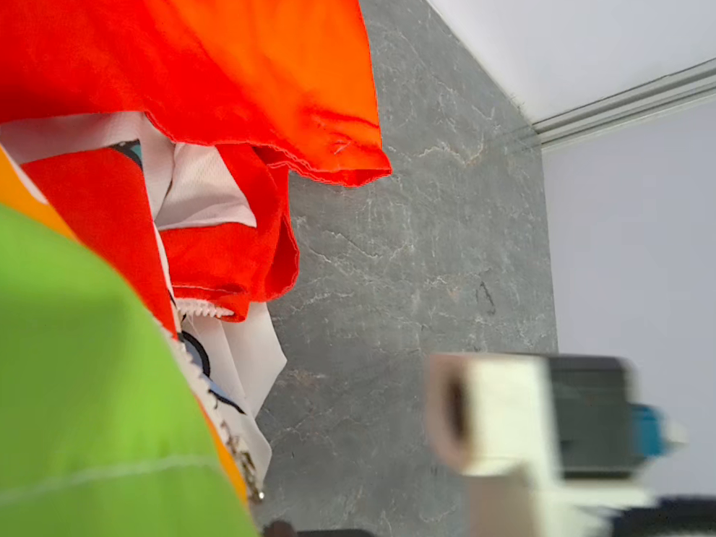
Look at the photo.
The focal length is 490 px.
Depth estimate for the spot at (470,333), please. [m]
It's 0.542 meters away.

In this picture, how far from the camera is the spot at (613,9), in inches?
26.8 inches from the camera.

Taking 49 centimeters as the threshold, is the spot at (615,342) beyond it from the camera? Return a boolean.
true

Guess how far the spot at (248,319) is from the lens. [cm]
Somewhere near 24.4 centimeters.

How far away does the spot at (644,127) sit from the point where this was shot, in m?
Approximately 0.837 meters.

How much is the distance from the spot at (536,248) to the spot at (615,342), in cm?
They're about 16.5 centimeters apart.

